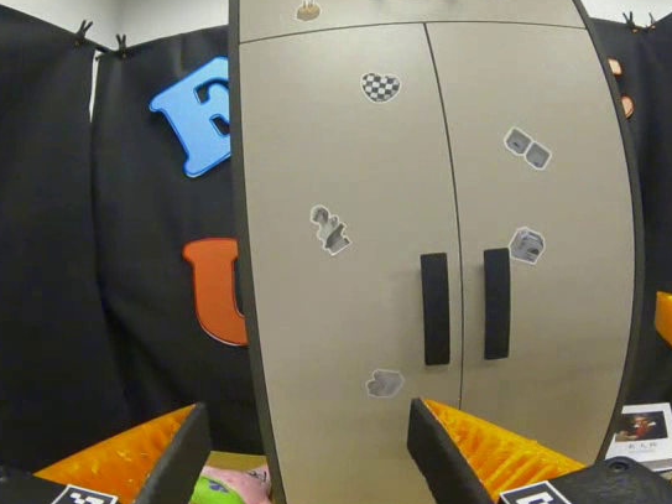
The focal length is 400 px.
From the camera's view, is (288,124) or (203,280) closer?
(288,124)

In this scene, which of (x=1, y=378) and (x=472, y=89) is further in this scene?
(x=1, y=378)

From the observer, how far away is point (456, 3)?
1.327 feet

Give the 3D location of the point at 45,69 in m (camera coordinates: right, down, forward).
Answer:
(-0.712, -0.506, 0.682)

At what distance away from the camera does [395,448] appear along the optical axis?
0.457m

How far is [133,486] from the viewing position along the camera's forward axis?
82mm

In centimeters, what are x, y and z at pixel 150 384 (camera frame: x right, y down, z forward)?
(-48.2, 40.2, 91.0)

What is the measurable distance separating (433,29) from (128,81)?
0.892m

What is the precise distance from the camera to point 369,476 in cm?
46.6

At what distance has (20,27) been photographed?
22.95 inches

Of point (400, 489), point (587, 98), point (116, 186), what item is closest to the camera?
point (587, 98)

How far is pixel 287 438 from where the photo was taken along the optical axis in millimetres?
473

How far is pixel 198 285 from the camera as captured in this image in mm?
893

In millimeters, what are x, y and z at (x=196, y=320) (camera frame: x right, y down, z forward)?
(-335, 189, 901)

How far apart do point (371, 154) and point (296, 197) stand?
0.102 meters

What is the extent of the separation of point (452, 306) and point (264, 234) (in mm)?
233

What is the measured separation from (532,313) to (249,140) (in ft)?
1.333

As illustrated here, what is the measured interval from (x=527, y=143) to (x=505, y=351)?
274 millimetres

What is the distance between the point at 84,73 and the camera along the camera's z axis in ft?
2.642

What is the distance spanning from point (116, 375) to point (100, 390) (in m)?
0.066

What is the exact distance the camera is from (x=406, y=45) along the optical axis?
418 millimetres

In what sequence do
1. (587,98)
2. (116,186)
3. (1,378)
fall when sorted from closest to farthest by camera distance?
1. (587,98)
2. (1,378)
3. (116,186)

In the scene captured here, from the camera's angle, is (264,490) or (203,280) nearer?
(264,490)
